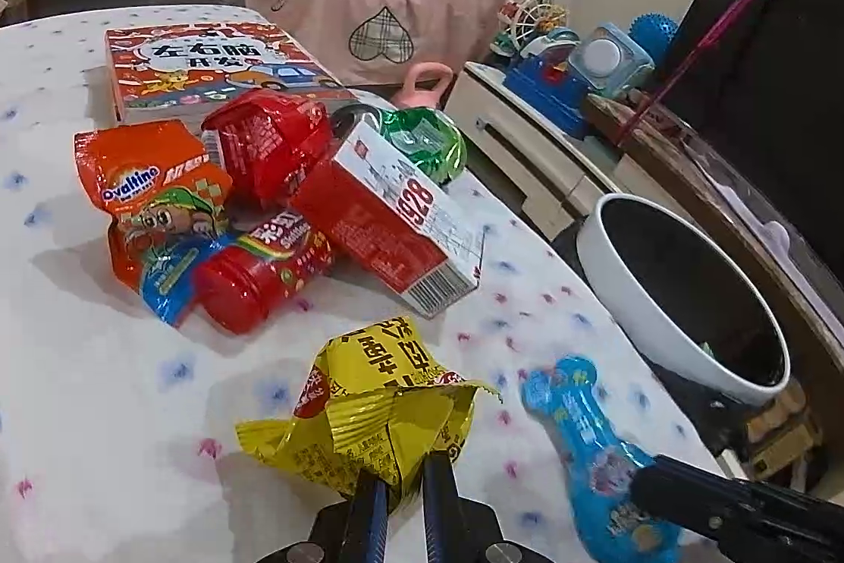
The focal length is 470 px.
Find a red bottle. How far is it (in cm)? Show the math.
Location: (264, 275)
Edge pixels: (235, 240), (287, 300)
Apparent span = √((287 - 235)² + (300 - 240)²) = 79 px
Actual span ≈ 3.1 cm
Distance from the camera = focal length × actual span / apparent span = 470 × 3.1 / 79 = 18.4 cm
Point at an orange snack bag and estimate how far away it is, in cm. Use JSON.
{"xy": [150, 191], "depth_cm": 14.9}
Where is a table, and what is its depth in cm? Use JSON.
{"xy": [6, 381], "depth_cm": 12.5}
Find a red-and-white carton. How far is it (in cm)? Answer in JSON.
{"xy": [393, 221], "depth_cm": 18.3}
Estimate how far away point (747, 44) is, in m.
0.70
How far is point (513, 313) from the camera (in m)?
0.24
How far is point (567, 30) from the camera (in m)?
1.13
